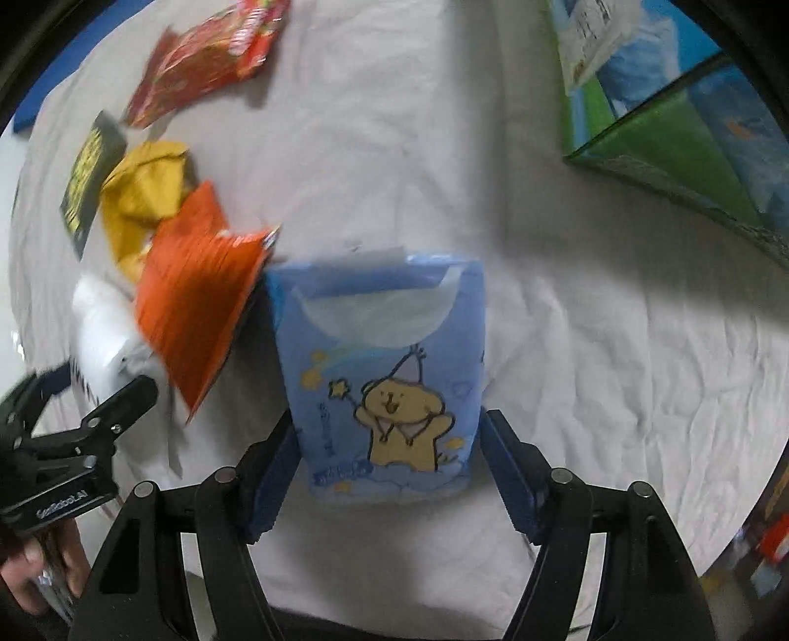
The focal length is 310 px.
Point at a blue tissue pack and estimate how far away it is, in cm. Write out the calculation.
Pixel: (382, 339)
Edges: (284, 380), (483, 373)
Size in pixels = √((483 − 284)² + (380 − 373)²) = 199 px
True size ≈ 6.0 cm
Distance = focal length × true size / size in pixels = 310 × 6.0 / 199 = 9.3 cm
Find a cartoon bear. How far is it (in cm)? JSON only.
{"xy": [404, 414], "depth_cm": 9.2}
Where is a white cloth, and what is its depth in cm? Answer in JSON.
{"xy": [393, 123], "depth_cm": 9.5}
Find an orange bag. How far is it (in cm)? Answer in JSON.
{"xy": [201, 272], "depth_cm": 9.9}
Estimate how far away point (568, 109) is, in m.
0.081
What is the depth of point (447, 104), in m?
0.091
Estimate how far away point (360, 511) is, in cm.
13.4
